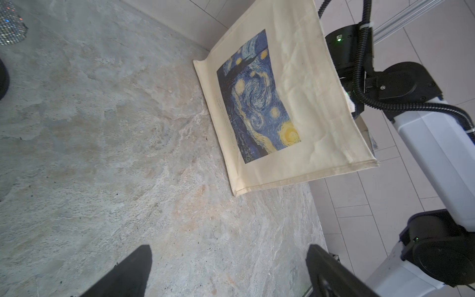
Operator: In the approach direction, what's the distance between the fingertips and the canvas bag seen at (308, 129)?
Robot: 19.5 centimetres.
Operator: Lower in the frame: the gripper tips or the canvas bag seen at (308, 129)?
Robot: The gripper tips.
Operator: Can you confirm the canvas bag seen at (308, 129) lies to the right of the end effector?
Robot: Yes.
